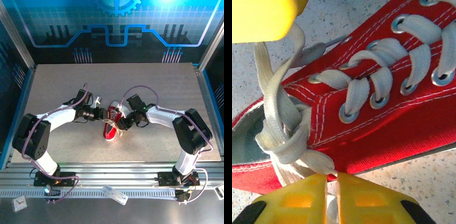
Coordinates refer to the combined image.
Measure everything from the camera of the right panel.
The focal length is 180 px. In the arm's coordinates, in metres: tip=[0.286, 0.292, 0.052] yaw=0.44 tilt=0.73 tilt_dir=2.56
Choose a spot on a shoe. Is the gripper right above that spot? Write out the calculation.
Shoe: at (403, 116)
Where the gripper would land: (356, 169)
Error right in the image ≈ 0.035 m
Error up in the image ≈ 0.032 m
Image right, in the arm's axes = (cos(yaw), sin(yaw)) = (cos(0.44), sin(0.44)) = (0.905, 0.426)
Image up, in the arm's axes = (-sin(yaw), cos(yaw)) = (-0.426, 0.905)
Move = error right × image right + error up × image up = 0.035 × (0.905, 0.426) + 0.032 × (-0.426, 0.905) = (0.018, 0.044) m
New position = tip + move = (0.286, 0.292) + (0.018, 0.044) = (0.304, 0.336) m
Length of the move = √(0.018² + 0.044²) = 0.048 m
Lined up (within 0.02 m)? 0.048 ≥ 0.02, so no
